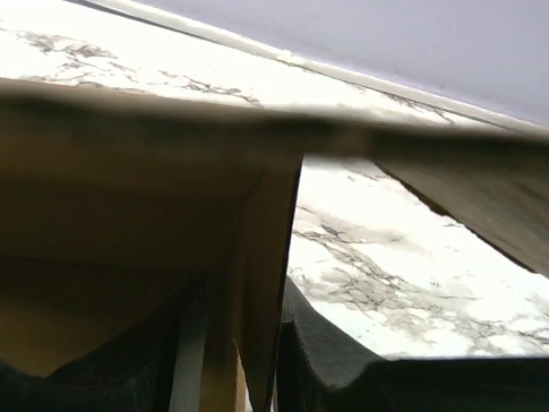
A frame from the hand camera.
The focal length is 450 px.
the spot at pixel <228, 54> depth estimate (mm): 464
the spot at pixel <241, 50> camera range (mm): 482
the spot at pixel <311, 86> camera distance (mm): 450
